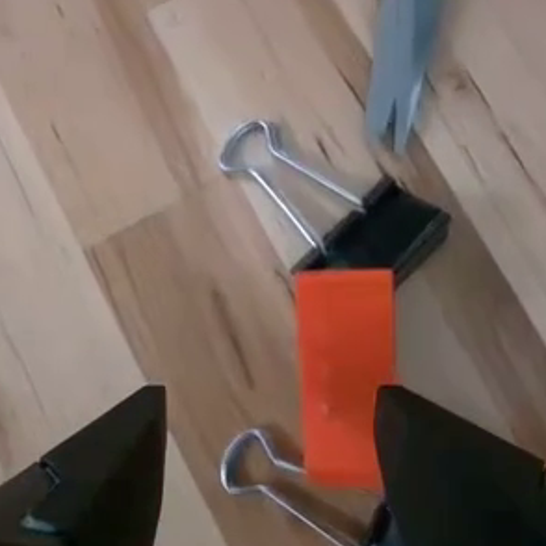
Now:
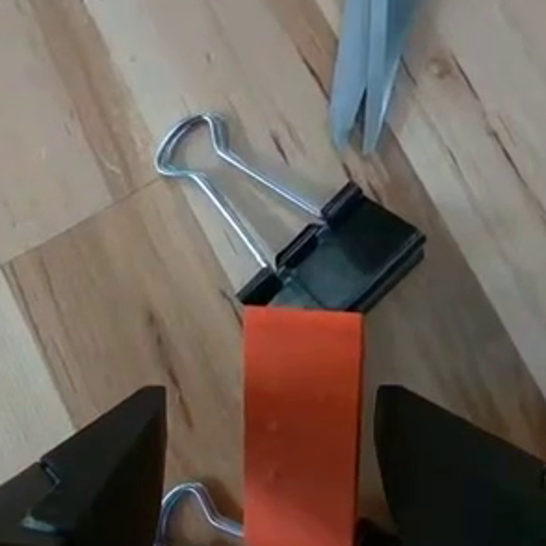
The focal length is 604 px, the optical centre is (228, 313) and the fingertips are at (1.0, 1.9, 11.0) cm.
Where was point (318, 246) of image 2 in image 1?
[358, 229]
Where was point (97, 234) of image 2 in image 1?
[168, 224]
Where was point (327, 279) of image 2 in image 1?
[366, 255]
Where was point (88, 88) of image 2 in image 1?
[158, 100]
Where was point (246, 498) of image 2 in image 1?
[302, 437]
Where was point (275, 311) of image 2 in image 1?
[322, 273]
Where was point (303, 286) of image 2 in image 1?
[348, 262]
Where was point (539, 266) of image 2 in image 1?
[543, 243]
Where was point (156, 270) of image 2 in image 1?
[219, 253]
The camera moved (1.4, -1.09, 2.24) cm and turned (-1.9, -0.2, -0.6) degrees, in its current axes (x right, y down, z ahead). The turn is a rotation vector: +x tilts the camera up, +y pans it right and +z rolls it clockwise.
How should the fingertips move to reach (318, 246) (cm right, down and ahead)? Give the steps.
Match in image 1: (358, 229)
Lens distortion: small
With the camera's turn undone = (358, 229) rotated by (1.9, 0.2, 0.6) degrees = (362, 210)
Disparity in x = 362 - 318 = 44 px
Pixels from centre = 362 - 228 = 134 px
Depth = (focal length · move right - pixels from centre · move ahead) / disparity = (604 · 1.4 - 134 · 2.24) / 44 = (845.6 - 300.16) / 44 = 545.44 / 44 = 12.4 cm
Right of the camera = (x - centre x) · depth / focal length = (318 - 228) · 12.4 / 604 = 1.8 cm
Down from the camera = (y - centre y) · depth / focal length = (246 - 313) · 12.4 / 604 = -1.4 cm
From the fingertips = (right, down, depth) - fingertips = (1.8, -1.4, 12.4) - (1.0, 1.9, 11.0) = (0.8, -3.3, 1.4) cm
If I closed now, would that point be between the fingertips? no
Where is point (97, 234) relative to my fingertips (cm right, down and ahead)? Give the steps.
Match in image 1: (168, 224)
Lens distortion: small
With the camera's turn undone = (168, 224) rotated by (1.9, 0.2, 0.6) degrees = (171, 203)
Disparity in x = 171 - 97 = 74 px
Pixels from centre = 171 - 228 = -57 px
Depth = (focal length · move right - pixels from centre · move ahead) / disparity = (604 · 1.4 - (-57) · 2.24) / 74 = (845.6 - (-127.68)) / 74 = 973.28 / 74 = 13.2 cm
Right of the camera = (x - centre x) · depth / focal length = (97 - 228) · 13.2 / 604 = -2.9 cm
Down from the camera = (y - centre y) · depth / focal length = (234 - 313) · 13.2 / 604 = -1.7 cm
From the fingertips = (right, down, depth) - fingertips = (-2.9, -1.7, 13.2) - (1.0, 1.9, 11.0) = (-3.9, -3.6, 2.2) cm
If I closed now, would that point be between the fingertips? no
